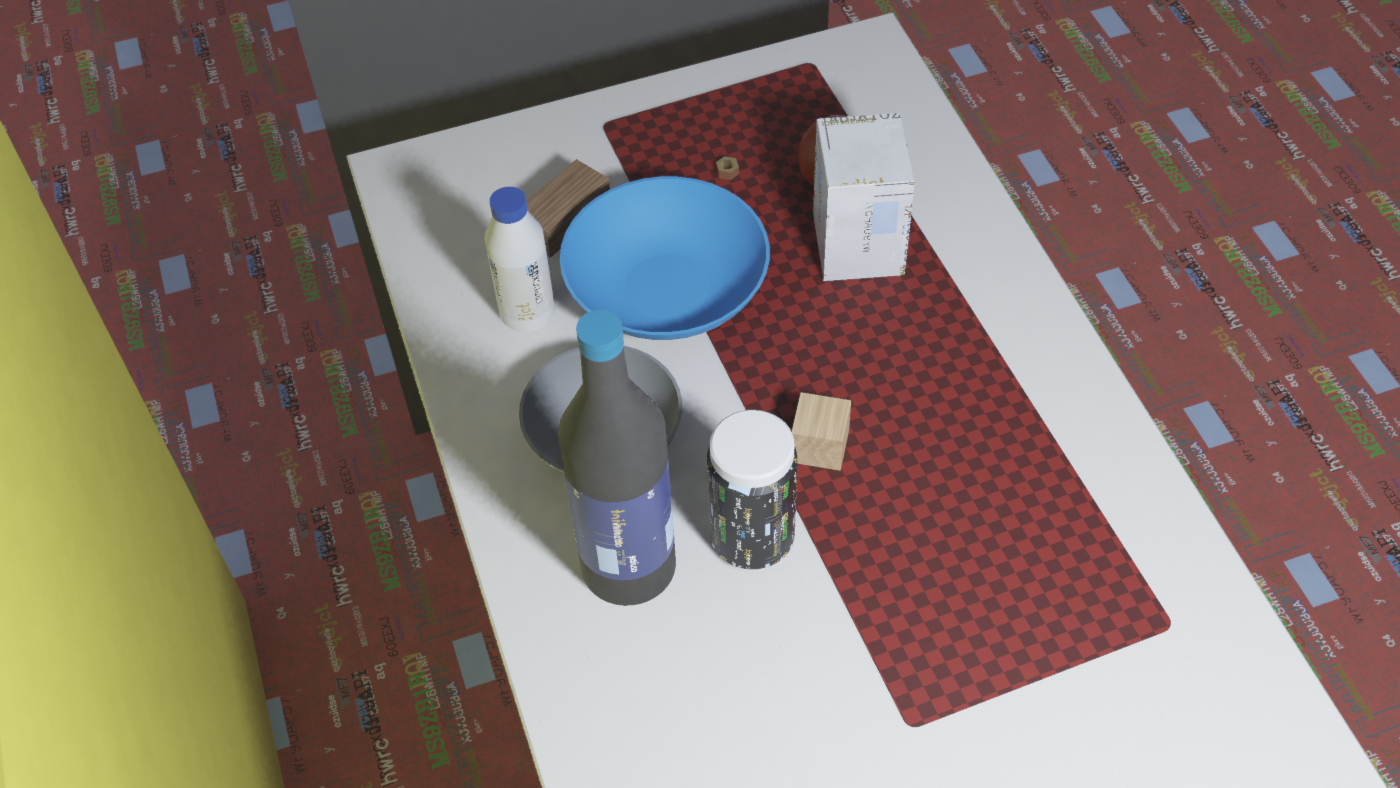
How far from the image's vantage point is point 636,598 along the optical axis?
50.41 inches

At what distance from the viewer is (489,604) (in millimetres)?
1292

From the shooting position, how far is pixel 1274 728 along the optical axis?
1.212 m

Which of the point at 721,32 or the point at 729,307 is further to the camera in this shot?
the point at 721,32

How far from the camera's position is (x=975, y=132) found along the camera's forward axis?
2.592m

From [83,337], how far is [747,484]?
700 millimetres

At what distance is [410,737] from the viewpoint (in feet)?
6.587

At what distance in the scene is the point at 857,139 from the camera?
1411 mm

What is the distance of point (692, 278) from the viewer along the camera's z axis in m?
1.477

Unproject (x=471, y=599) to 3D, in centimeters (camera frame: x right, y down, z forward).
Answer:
(-29.4, 26.5, 211.9)

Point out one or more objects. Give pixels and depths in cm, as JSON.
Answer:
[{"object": "block", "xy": [565, 201], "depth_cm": 149.7}, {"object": "cube", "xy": [821, 430], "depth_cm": 132.9}]

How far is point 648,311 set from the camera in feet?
4.777

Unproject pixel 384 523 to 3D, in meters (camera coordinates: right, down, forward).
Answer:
(-0.420, 0.173, 2.192)

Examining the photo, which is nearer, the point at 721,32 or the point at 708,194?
the point at 708,194

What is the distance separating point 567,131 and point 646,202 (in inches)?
6.07

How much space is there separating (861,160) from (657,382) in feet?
0.840

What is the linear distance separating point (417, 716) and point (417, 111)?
73.8cm

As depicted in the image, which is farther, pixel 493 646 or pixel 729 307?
pixel 493 646
